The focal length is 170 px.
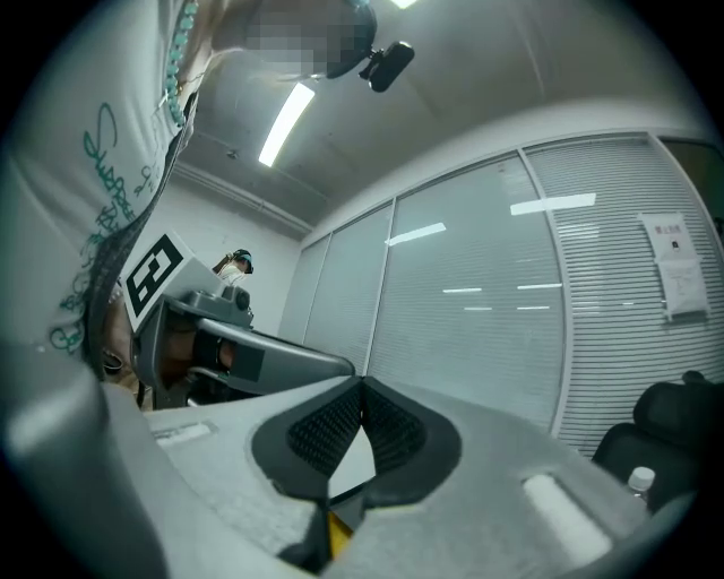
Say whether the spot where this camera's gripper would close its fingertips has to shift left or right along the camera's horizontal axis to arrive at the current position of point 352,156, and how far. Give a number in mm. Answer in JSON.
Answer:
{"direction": "left", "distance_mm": 173}

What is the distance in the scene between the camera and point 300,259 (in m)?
3.06

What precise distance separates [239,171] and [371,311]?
363.3cm

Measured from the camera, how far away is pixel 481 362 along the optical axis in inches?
26.69

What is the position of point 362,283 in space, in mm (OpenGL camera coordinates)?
(-7, 74, -1511)

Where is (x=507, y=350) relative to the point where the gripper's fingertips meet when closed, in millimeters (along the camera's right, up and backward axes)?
(651, -209, -503)

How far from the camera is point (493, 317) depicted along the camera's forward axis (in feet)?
2.30

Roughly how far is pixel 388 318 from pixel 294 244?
2.80 metres

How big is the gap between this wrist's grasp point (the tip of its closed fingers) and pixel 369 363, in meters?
1.17

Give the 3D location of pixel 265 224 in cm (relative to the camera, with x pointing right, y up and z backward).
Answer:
(-190.1, 130.3, -292.6)

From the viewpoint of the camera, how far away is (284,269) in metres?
3.04

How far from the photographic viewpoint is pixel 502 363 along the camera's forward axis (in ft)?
1.99

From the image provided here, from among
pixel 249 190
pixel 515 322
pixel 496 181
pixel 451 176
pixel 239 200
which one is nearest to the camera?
pixel 515 322

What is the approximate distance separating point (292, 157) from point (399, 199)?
2378 mm

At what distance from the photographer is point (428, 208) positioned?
121.0cm

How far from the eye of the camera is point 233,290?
139 millimetres

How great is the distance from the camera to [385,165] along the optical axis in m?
1.94

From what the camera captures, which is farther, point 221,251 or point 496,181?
point 221,251

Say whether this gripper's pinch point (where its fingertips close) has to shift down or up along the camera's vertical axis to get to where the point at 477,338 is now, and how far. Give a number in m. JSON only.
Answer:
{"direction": "down", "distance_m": 0.176}

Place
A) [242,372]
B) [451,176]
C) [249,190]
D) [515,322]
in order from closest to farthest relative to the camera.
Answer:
[242,372] → [515,322] → [451,176] → [249,190]

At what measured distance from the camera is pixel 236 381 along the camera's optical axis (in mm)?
84

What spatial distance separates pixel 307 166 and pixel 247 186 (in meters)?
1.21

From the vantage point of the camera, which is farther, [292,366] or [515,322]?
[515,322]

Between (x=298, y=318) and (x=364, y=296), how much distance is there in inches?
52.04

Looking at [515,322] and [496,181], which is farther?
[496,181]

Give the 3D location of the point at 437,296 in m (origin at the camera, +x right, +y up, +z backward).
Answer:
(0.436, -0.031, -0.962)

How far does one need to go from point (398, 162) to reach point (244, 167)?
2.94 metres
